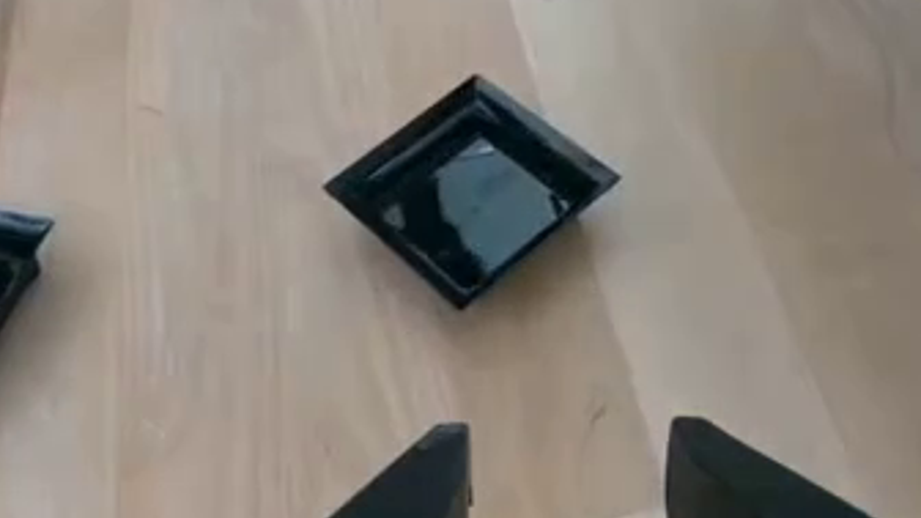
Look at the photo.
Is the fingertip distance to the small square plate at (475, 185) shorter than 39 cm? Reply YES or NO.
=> YES
